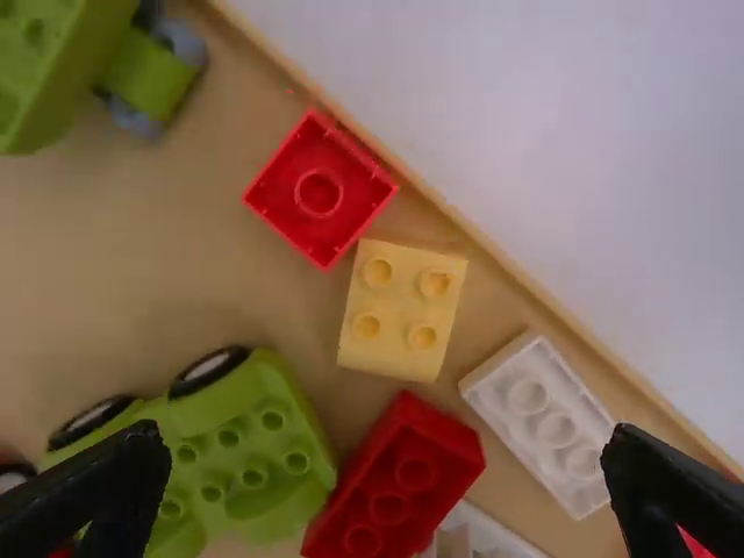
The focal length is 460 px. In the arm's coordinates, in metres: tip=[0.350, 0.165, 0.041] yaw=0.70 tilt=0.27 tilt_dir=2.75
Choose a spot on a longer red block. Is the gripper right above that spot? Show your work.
Longer red block: at (401, 480)
Going straight down, the gripper lands at: (402, 366)
Gap right in the image ≈ 0.000 m
Gap up in the image ≈ -0.038 m
Image right, in the arm's axes = (cos(yaw), sin(yaw)) = (cos(0.70), sin(0.70)) = (0.765, 0.644)
Image up, in the arm's axes = (-sin(yaw), cos(yaw)) = (-0.644, 0.765)
Move = gap right × image right + gap up × image up = 0.000 × (0.765, 0.644) + (-0.038) × (-0.644, 0.765) = (0.024, -0.029) m
New position = tip + move = (0.350, 0.165) + (0.024, -0.029) = (0.374, 0.136) m
Distance to move = √(0.024² + (-0.029)²) = 0.038 m
Lined up (within 0.02 m)? 0.038 ≥ 0.02, so no
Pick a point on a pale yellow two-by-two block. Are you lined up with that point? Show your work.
Pale yellow two-by-two block: at (401, 309)
Going straight down, the gripper lands at: (402, 366)
Gap right in the image ≈ 0.000 m
Gap up in the image ≈ 0.018 m
Image right, in the arm's axes = (cos(yaw), sin(yaw)) = (cos(0.70), sin(0.70)) = (0.765, 0.644)
Image up, in the arm's axes = (-sin(yaw), cos(yaw)) = (-0.644, 0.765)
Move = gap right × image right + gap up × image up = 0.000 × (0.765, 0.644) + 0.018 × (-0.644, 0.765) = (-0.012, 0.014) m
New position = tip + move = (0.350, 0.165) + (-0.012, 0.014) = (0.338, 0.179) m
Distance to move = √((-0.012)² + 0.014²) = 0.018 m
Lined up (within 0.02 m)? 0.018 < 0.02, so yes
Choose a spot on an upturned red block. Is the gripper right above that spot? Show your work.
Upturned red block: at (321, 191)
Going straight down, the gripper lands at: (402, 366)
Gap right in the image ≈ -0.021 m
Gap up in the image ≈ 0.052 m
Image right, in the arm's axes = (cos(yaw), sin(yaw)) = (cos(0.70), sin(0.70)) = (0.765, 0.644)
Image up, in the arm's axes = (-sin(yaw), cos(yaw)) = (-0.644, 0.765)
Move = gap right × image right + gap up × image up = -0.021 × (0.765, 0.644) + 0.052 × (-0.644, 0.765) = (-0.050, 0.026) m
New position = tip + move = (0.350, 0.165) + (-0.050, 0.026) = (0.300, 0.191) m
Distance to move = √((-0.050)² + 0.026²) = 0.056 m
Lined up (within 0.02 m)? 0.056 ≥ 0.02, so no
